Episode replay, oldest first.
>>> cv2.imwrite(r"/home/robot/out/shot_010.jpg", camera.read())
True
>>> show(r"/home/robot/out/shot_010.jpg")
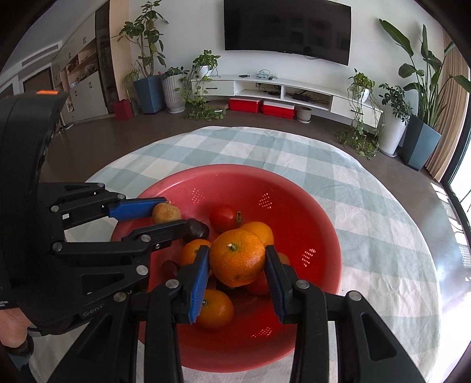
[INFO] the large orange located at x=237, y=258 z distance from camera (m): 0.106
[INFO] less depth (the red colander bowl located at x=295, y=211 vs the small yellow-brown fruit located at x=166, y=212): small yellow-brown fruit
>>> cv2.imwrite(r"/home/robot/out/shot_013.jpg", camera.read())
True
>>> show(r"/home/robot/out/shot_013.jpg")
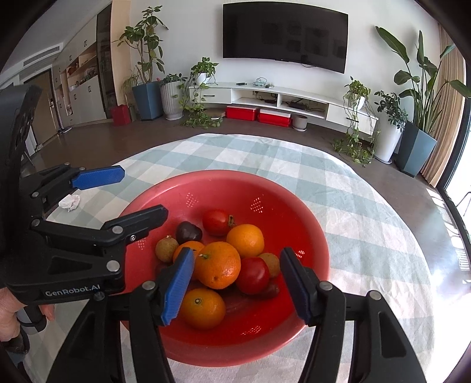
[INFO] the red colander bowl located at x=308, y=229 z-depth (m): 0.154
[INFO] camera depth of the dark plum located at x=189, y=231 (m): 0.186
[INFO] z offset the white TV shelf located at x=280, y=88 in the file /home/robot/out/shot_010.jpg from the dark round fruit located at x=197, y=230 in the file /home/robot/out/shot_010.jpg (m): 1.371
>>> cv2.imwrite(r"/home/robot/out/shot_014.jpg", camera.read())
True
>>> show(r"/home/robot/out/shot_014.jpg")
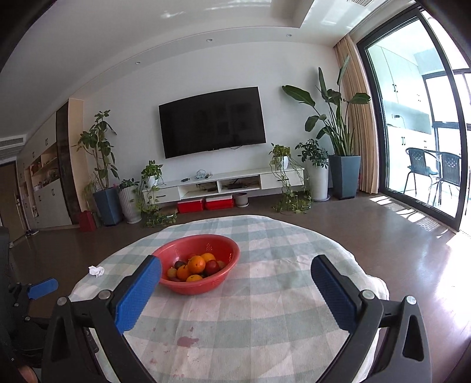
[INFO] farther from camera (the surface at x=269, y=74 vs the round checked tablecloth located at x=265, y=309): surface at x=269, y=74
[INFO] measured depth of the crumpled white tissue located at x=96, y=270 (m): 0.355
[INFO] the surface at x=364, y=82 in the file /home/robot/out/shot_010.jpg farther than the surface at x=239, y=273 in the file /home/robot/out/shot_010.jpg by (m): 0.937
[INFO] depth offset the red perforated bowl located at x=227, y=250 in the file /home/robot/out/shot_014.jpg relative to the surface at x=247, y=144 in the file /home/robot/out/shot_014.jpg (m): -1.807
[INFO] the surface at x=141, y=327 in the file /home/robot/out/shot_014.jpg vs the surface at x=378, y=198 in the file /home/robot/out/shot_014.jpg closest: surface at x=141, y=327 in the file /home/robot/out/shot_014.jpg
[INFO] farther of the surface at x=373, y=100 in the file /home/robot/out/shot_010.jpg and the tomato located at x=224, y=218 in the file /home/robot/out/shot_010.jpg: surface at x=373, y=100 in the file /home/robot/out/shot_010.jpg
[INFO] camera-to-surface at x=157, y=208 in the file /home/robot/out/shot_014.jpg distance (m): 2.130
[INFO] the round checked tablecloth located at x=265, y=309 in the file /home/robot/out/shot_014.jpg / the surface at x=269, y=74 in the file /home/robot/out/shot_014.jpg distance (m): 2.583
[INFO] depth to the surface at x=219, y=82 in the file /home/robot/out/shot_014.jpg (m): 1.988
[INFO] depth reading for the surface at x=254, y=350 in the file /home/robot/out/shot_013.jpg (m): 0.080
